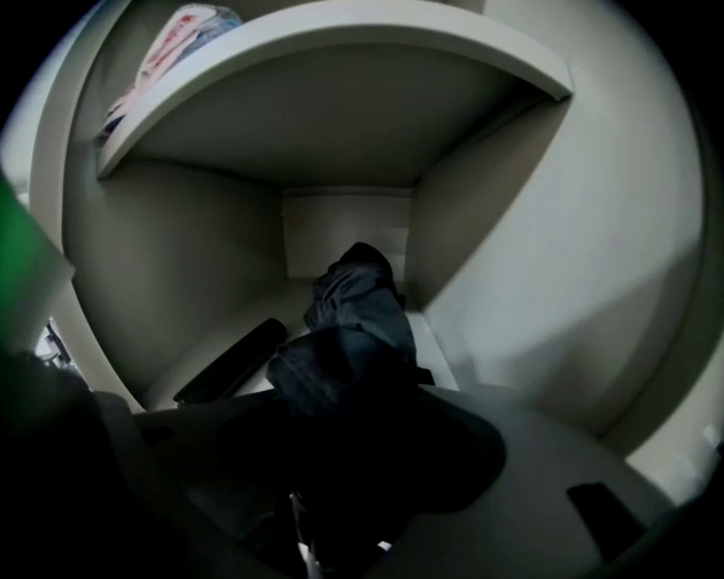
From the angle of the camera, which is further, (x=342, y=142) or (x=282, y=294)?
(x=282, y=294)

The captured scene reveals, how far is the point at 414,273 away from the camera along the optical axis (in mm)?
302

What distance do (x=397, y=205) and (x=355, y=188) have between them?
94 mm

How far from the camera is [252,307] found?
25.3cm

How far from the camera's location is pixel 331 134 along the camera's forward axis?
0.394 feet

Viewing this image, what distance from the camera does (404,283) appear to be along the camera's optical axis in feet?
1.241

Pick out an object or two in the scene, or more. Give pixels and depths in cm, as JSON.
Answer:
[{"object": "umbrella", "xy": [351, 322], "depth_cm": 11.0}]

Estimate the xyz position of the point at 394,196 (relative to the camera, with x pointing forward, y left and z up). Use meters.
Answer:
(0.329, -0.066, 0.191)

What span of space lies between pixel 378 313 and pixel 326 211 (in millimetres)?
308

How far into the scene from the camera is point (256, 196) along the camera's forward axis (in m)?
0.251

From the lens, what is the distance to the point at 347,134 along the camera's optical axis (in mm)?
121

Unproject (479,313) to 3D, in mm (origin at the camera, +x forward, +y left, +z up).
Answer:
(114, -87, -18)

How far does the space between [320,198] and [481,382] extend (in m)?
0.389

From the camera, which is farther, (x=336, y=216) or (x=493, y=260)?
(x=336, y=216)

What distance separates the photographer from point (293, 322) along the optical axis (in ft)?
0.707

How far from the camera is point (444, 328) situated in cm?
17.4

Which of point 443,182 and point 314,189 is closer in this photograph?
point 443,182

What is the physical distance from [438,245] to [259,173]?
0.890 feet
